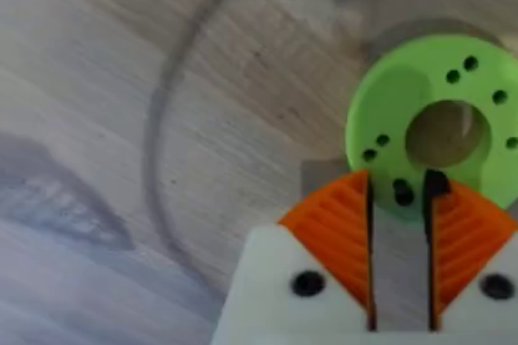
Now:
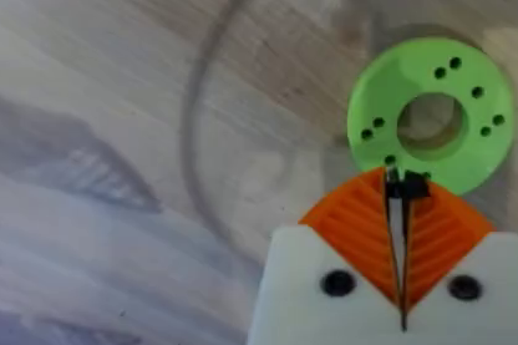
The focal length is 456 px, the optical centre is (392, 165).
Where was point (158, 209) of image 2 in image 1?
[130, 246]
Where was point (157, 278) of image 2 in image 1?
[130, 323]
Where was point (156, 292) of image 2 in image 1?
[128, 338]
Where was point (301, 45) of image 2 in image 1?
[298, 58]
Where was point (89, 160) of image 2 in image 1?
[50, 188]
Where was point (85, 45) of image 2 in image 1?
[44, 55]
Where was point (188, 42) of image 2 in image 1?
[165, 54]
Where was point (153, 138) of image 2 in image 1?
[125, 164]
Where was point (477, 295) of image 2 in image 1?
on the gripper
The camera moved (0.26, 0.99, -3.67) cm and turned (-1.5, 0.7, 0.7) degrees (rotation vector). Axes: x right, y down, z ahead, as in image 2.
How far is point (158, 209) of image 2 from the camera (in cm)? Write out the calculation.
Match in image 1: (130, 246)
Lens distortion: small
With the camera's turn undone = (130, 246) rotated by (1.5, -0.7, -0.7) degrees = (125, 238)
Shift in x = 125 - 158 = -33 px
Pixels from centre = 125 - 392 = -267 px
Depth = (focal length * move right - pixels from centre * move ahead) / shift = (456 * 0.26 - (-267) * (-3.67)) / (-33) = (118.56 - 979.89) / (-33) = -861.33 / (-33) = 26.1 cm
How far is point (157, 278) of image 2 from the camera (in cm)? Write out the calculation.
Match in image 1: (130, 323)
Lens distortion: small
With the camera's turn undone = (130, 323) rotated by (1.5, -0.7, -0.7) degrees = (127, 314)
Shift in y = 314 - 278 = 36 px
Pixels from centre = 314 - 165 = 149 px
Depth = (focal length * move down - pixels from centre * move ahead) / shift = (456 * 0.99 - 149 * (-3.67)) / 36 = (451.44 - (-546.83)) / 36 = 998.27 / 36 = 27.7 cm
